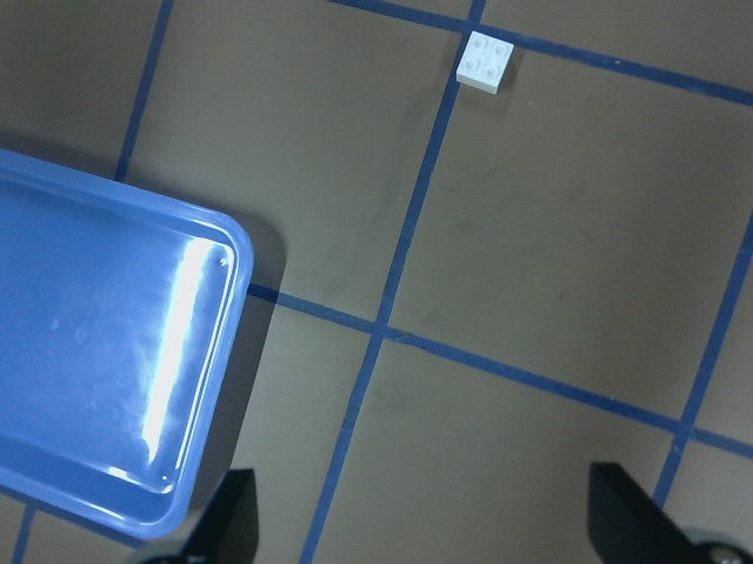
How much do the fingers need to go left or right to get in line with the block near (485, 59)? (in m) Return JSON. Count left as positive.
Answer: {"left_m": -0.062}
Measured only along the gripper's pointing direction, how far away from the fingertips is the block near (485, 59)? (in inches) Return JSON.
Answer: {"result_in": 10.0}
